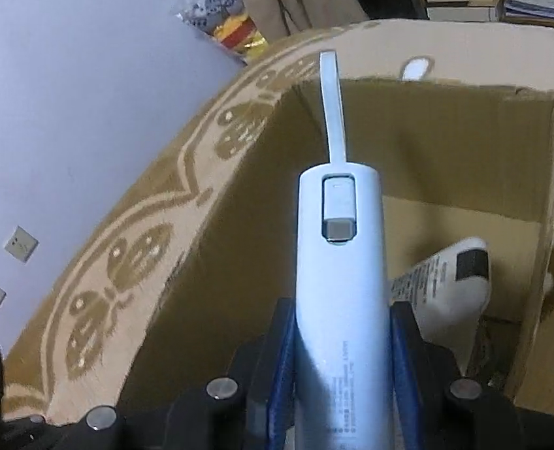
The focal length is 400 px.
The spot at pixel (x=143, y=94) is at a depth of 45.1 inches.
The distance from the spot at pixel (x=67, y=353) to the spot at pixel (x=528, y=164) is 17.8 inches.
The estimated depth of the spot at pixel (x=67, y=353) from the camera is 15.2 inches.
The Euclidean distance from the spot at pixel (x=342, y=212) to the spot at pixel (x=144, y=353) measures 4.4 inches.
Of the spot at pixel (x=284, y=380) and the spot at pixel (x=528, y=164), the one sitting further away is the spot at pixel (x=528, y=164).
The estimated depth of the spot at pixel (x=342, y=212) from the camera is 4.6 inches.
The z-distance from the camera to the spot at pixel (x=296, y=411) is 4.0 inches.
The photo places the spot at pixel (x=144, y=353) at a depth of 6.6 inches.
